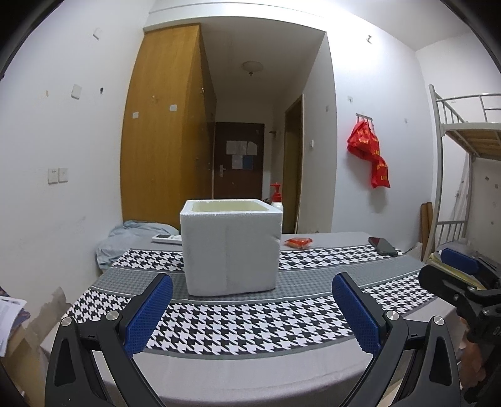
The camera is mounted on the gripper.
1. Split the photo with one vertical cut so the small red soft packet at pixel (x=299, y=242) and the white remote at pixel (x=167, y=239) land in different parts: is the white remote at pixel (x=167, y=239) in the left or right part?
Left
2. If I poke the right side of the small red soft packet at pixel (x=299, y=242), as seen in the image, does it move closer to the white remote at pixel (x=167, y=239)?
Yes
